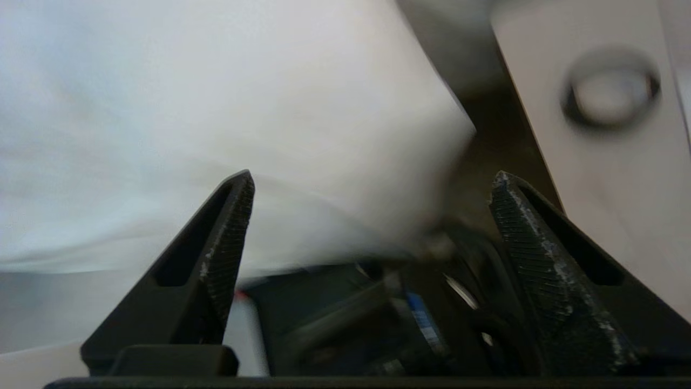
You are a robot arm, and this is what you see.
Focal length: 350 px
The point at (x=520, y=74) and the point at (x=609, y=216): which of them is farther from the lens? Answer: the point at (x=520, y=74)
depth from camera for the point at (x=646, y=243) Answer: 232 millimetres
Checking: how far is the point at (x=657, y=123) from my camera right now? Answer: 244 millimetres
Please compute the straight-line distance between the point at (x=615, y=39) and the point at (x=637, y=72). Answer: 37 millimetres
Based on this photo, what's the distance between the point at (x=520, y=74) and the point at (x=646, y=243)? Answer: 164 millimetres
